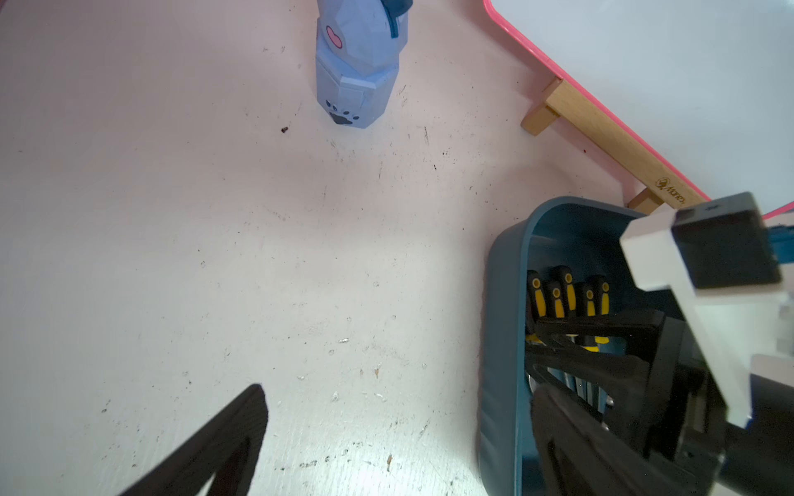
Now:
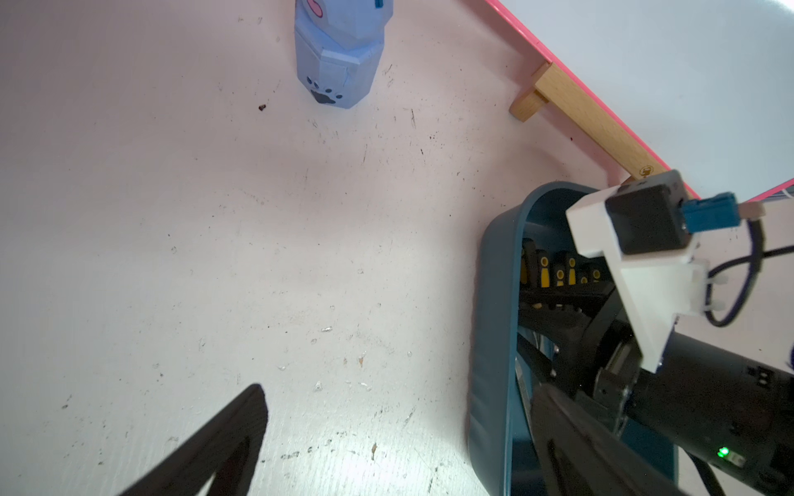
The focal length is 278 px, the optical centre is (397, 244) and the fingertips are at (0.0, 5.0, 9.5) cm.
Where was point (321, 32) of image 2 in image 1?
[341, 61]
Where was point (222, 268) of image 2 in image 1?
[246, 281]
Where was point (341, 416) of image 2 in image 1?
[357, 427]
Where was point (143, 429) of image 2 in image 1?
[172, 434]
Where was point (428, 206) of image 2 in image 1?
[441, 219]
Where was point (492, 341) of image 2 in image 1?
[500, 359]
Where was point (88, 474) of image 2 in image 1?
[123, 475]
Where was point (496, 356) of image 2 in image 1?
[505, 375]
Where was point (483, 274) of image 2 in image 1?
[490, 288]
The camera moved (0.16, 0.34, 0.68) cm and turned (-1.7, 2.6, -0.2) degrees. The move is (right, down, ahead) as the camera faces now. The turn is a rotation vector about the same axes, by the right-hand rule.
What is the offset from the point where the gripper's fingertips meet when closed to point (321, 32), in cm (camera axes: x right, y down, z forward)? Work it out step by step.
Same point in image 1: (341, 61)
Lens distortion: small, but non-square pixels can throw off triangulation
Depth by eye ≈ 16.5 cm
Right of the camera ≈ -4.5 cm
Down from the camera ≈ -11.8 cm
From the fingertips = (right, down, depth) − fingertips = (-4.5, -11.8, 16.5) − (0.0, 5.0, 9.5) = (-4.5, -16.8, 7.0) cm
Would closing now pinch that exact spot? no
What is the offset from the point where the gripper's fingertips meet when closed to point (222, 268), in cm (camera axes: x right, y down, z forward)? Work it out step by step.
Same point in image 1: (246, 281)
Lens distortion: small
With the camera's turn undone = (246, 281) rotated by (1.7, -2.6, 0.2) degrees = (230, 273)
Shift in x = 230 − 222 = 8 px, too small to triangulate
Depth by eye ≈ 18.9 cm
Right of the camera = (x − centre x) × depth ÷ focal length = (222 − 397) × 18.9 ÷ 278 = -11.9 cm
Down from the camera = (y − centre y) × depth ÷ focal length = (268 − 244) × 18.9 ÷ 278 = 1.6 cm
From the fingertips = (right, down, depth) − fingertips = (-11.9, 1.6, 18.9) − (0.0, 5.0, 9.5) = (-11.9, -3.4, 9.4) cm
Would closing now pinch that exact spot? no
